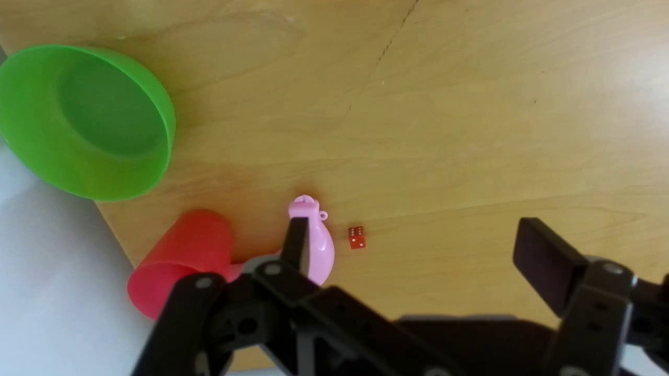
Between the green bowl seen at [32, 151] and the spot at [57, 283], the one lying at greater depth is the spot at [57, 283].
The distance from the camera to the red die seen at [357, 237] comes out to 37.4 cm.
Taking depth into account, the banana seen at [322, 253] and the red die seen at [357, 237] are 4.1 cm apart.
The camera is separated from the banana seen at [322, 253] by 35.3 cm.
From where the picture was taken, the spot at [489, 254] is about 40.1 cm away.
Seen from the camera, of the spot at [65, 94] and the spot at [540, 201] the further one is the spot at [540, 201].
The 3D distance between the red cup seen at [204, 235] and the green bowl seen at [32, 151] comes to 14.1 cm.
Between the spot at [114, 159] and the spot at [643, 39], the lens is nearest to the spot at [643, 39].
